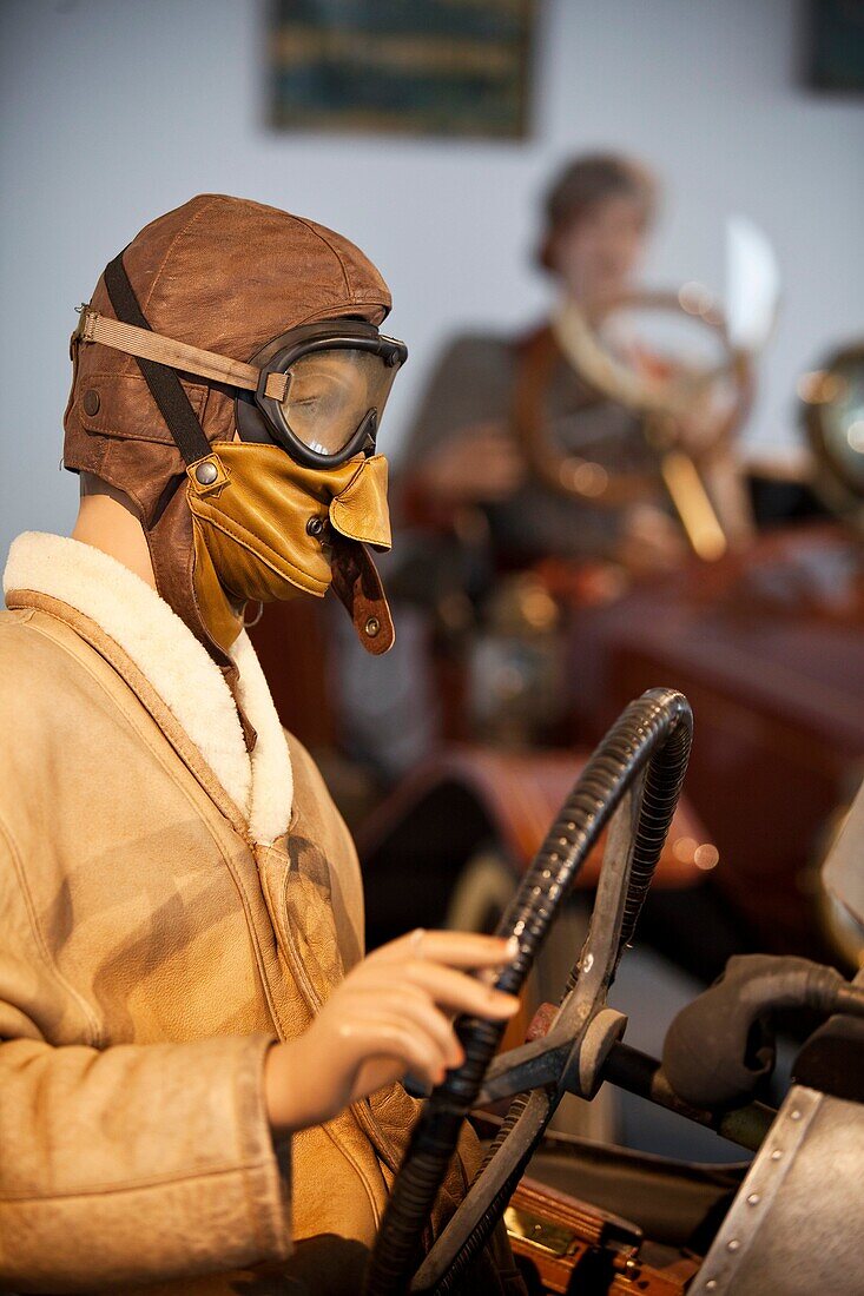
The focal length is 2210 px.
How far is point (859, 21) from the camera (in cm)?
435.8
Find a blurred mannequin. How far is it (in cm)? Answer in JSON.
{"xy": [574, 412], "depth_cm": 366.6}
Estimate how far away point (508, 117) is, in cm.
450.3
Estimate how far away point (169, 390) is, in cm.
126.8
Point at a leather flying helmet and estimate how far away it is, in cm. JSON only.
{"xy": [243, 410], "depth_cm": 127.9}
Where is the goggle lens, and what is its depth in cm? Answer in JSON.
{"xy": [335, 396], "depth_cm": 128.6}
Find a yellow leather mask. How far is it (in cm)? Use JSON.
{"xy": [288, 534], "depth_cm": 128.2}
